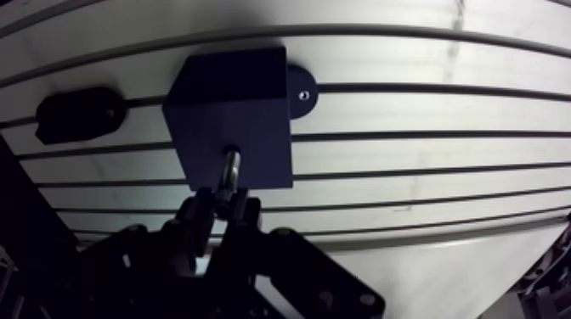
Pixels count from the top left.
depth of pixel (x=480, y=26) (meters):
0.200
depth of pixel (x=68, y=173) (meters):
0.320
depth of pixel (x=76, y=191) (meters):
0.343
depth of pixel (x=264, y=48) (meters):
0.224
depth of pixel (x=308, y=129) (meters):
0.278
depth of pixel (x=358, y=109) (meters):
0.262
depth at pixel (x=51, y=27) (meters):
0.199
